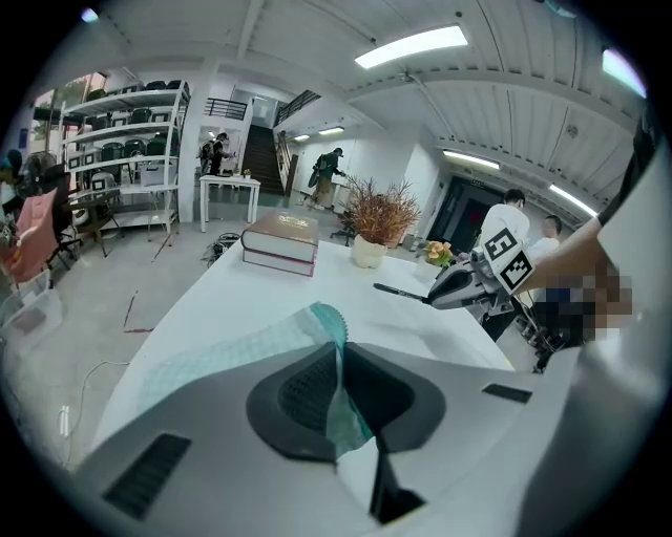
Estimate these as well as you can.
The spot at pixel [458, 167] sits 3.14 meters from the camera.
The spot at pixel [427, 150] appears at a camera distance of 2.70 meters.
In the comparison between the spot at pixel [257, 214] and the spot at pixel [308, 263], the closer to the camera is the spot at pixel [308, 263].
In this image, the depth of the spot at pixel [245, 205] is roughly 2.44 meters.
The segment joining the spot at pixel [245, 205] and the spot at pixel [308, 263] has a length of 2.82 meters.
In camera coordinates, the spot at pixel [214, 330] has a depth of 0.17 meters.
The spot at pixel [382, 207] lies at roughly 0.38 meters from the camera.
